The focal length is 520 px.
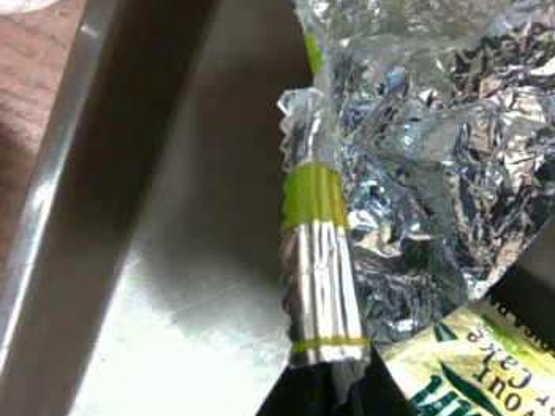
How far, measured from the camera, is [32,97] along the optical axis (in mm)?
94

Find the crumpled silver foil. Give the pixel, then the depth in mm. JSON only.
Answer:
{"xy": [471, 166], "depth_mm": 74}

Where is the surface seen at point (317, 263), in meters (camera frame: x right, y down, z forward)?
(0.006, 0.008, 0.072)

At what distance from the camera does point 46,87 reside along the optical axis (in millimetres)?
93

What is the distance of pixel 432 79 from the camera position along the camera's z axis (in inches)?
2.86

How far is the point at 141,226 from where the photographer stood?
0.327 ft

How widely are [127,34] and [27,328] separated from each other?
0.057m

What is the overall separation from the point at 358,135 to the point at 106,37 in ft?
0.152

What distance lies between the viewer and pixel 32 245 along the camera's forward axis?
9.9 centimetres

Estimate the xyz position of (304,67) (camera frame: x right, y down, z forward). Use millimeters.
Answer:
(5, -25, 90)

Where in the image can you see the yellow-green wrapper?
(517, 394)

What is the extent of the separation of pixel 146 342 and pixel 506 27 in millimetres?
88

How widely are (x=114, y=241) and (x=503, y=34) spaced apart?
0.076 metres

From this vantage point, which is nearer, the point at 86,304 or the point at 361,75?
the point at 361,75

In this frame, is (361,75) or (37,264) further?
(37,264)

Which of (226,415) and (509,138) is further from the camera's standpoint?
(226,415)

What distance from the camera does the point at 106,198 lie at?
9.8cm

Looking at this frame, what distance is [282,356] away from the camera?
0.109m

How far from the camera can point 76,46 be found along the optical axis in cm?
9.0
